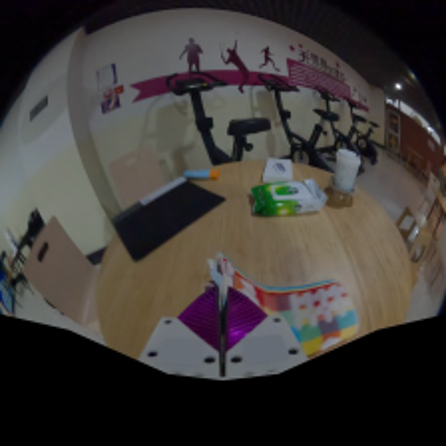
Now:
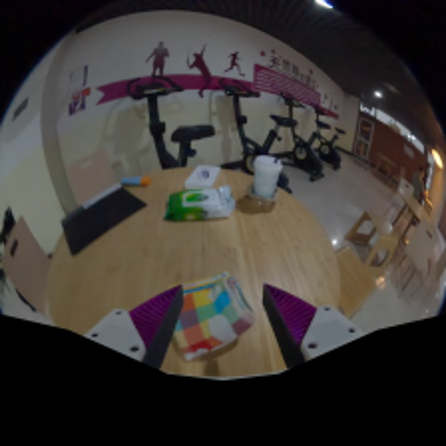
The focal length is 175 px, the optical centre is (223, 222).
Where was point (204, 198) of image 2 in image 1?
[294, 191]
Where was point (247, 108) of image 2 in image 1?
[287, 103]
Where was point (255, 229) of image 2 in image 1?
[346, 224]
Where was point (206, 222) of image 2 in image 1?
[299, 216]
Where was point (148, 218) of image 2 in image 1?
[232, 213]
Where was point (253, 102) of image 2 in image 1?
[293, 97]
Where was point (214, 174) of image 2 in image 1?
[289, 167]
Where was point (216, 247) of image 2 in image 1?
[318, 244]
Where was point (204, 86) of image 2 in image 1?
[242, 82]
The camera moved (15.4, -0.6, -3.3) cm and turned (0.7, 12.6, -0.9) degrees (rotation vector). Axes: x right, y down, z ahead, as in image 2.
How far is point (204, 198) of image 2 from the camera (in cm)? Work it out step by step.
In image 1: (294, 191)
Lens distortion: too large to triangulate
Depth by eye ≈ 52.9 cm
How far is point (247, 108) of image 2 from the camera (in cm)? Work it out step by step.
In image 1: (287, 103)
Lens distortion: too large to triangulate
Depth by eye ≈ 230.0 cm
